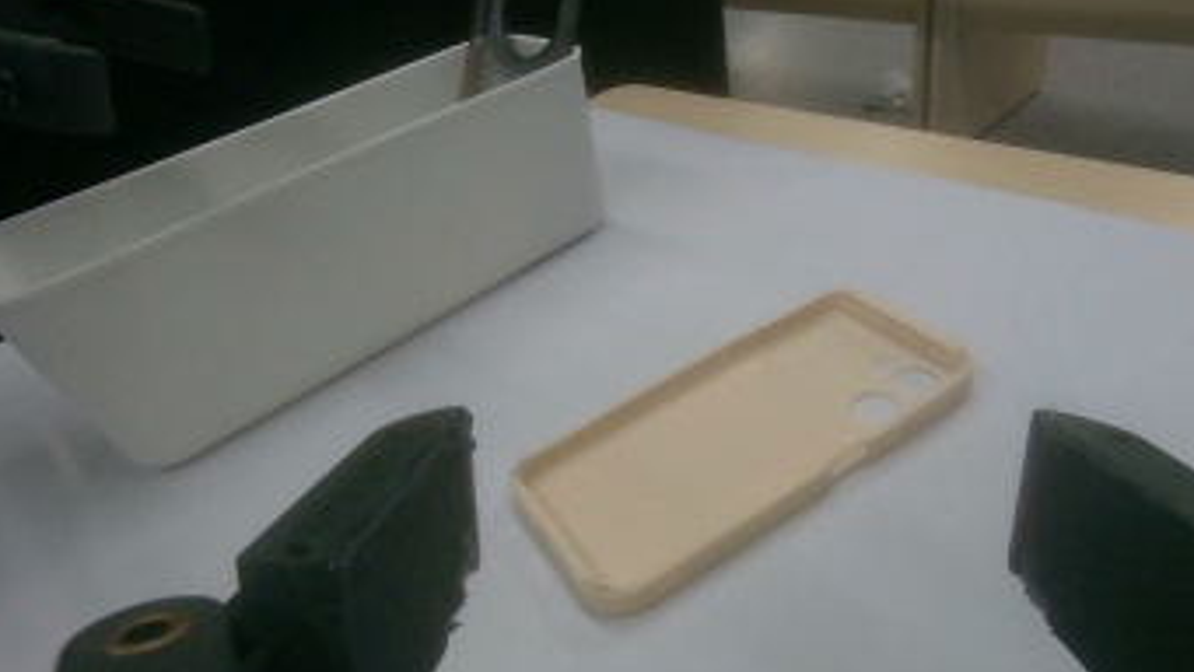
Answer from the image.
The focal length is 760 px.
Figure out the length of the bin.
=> close to 25.9 cm
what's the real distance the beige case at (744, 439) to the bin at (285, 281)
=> Roughly 20.6 cm in a straight line.
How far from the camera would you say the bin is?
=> About 32.3 cm from the camera.
